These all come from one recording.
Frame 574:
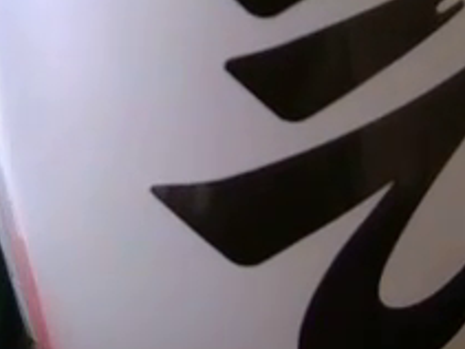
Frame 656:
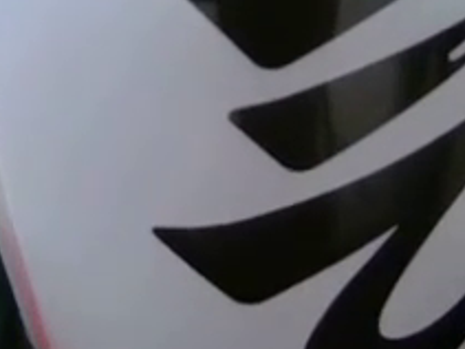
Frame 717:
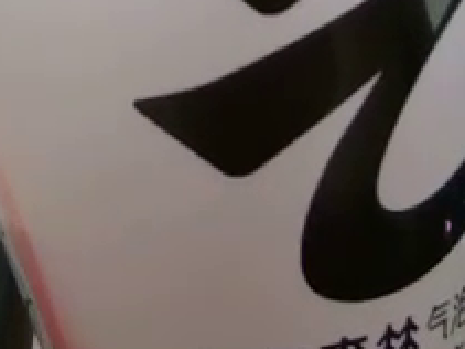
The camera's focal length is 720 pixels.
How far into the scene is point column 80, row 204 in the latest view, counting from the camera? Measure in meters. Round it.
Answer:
0.07 metres
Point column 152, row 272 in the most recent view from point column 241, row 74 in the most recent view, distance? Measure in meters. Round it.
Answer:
0.02 metres
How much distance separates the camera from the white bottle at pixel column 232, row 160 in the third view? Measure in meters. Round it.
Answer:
0.06 metres
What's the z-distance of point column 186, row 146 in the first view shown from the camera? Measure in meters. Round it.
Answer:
0.06 metres
